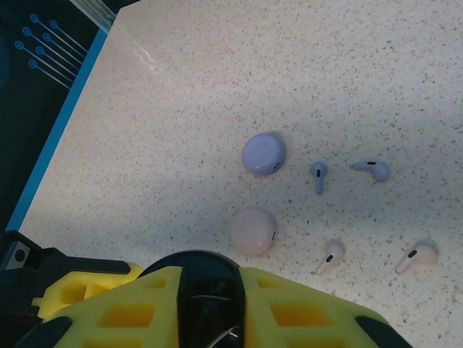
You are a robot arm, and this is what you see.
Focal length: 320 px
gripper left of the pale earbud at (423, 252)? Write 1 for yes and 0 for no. 1
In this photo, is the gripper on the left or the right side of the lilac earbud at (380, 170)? Left.
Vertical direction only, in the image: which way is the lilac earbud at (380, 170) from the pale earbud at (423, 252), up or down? Up.
